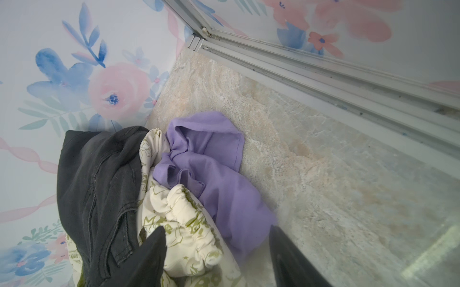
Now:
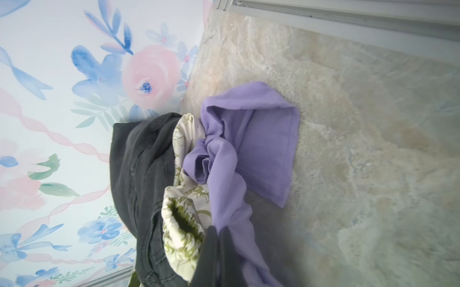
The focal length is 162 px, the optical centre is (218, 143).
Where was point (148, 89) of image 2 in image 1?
[114, 101]
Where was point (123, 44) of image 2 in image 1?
[96, 56]
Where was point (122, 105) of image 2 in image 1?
[83, 112]
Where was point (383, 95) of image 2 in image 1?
[289, 124]
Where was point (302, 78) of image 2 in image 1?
[247, 108]
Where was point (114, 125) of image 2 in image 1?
[67, 132]
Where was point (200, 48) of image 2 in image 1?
[171, 74]
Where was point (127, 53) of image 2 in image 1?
[99, 65]
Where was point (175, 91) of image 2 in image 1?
[142, 106]
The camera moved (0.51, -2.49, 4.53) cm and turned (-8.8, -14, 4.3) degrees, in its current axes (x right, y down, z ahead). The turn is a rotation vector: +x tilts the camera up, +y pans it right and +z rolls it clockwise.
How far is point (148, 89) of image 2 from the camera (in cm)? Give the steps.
Same point in image 1: (114, 101)
Lens distortion: small
Without the rotation = (114, 101) rotated by (8.8, 14, -4.3) degrees = (156, 86)
Parallax in x = 156 - 148 = 8 px, too small to triangulate
Depth ≈ 39.5 cm
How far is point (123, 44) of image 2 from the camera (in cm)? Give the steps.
Same point in image 1: (96, 56)
Lens distortion: small, but non-square pixels can throw off triangulation
Depth ≈ 32.4 cm
